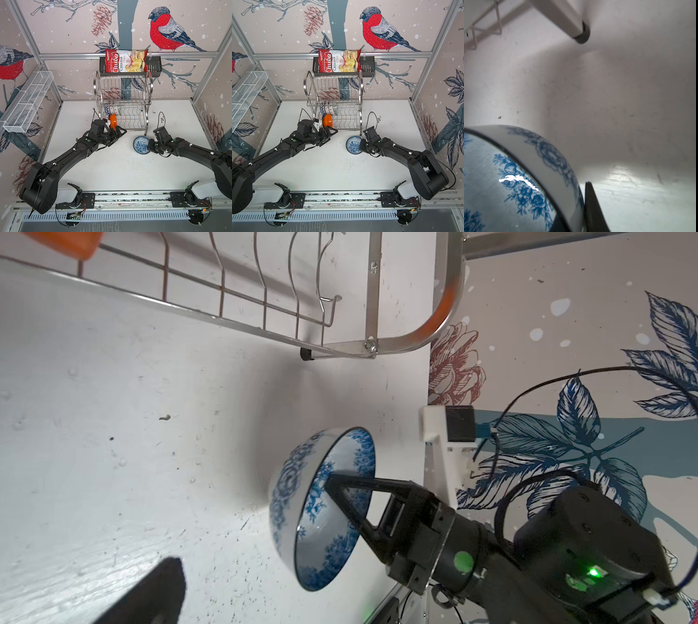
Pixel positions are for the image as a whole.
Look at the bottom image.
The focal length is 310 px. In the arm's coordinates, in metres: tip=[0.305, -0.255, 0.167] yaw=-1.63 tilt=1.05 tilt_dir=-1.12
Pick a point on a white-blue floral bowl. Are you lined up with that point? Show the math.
White-blue floral bowl: at (321, 505)
Where the gripper would land if lowered straight down: (100, 484)
Error right in the image ~ 0.159 m
Error up in the image ~ -0.053 m
Image right, in the arm's axes = (cos(yaw), sin(yaw)) = (cos(-1.63), sin(-1.63)) = (-0.059, -0.998)
Image up, in the arm's axes = (-sin(yaw), cos(yaw)) = (0.998, -0.059)
Move = error right * image right + error up * image up = 0.159 * (-0.059, -0.998) + (-0.053) * (0.998, -0.059) = (-0.062, -0.156) m
New position = tip + move = (0.305, -0.255) + (-0.062, -0.156) = (0.243, -0.411) m
Distance to move = sqrt((-0.062)**2 + (-0.156)**2) = 0.168 m
Lined up (within 0.02 m)? 0.168 >= 0.02, so no
